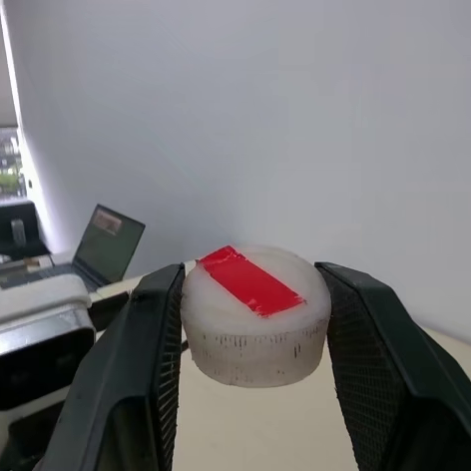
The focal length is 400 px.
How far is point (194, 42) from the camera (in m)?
0.837
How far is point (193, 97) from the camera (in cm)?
87.6
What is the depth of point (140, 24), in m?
0.925
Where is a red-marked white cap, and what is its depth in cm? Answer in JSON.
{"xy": [255, 303], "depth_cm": 8.5}
